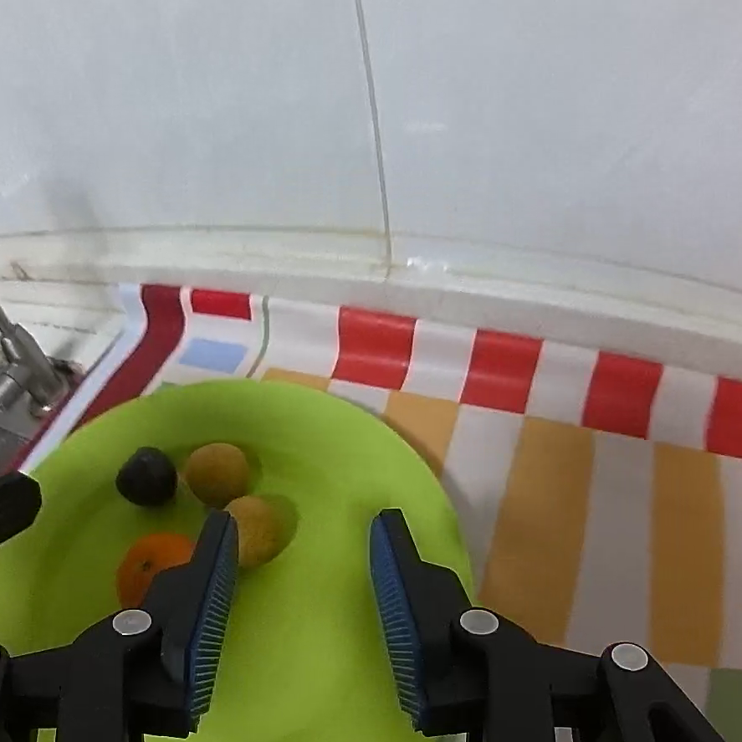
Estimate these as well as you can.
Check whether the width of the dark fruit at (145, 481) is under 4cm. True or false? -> true
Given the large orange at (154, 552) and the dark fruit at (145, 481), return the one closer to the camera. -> the large orange
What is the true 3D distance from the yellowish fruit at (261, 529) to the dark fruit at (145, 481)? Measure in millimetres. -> 58mm
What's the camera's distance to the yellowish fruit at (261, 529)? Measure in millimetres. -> 193mm
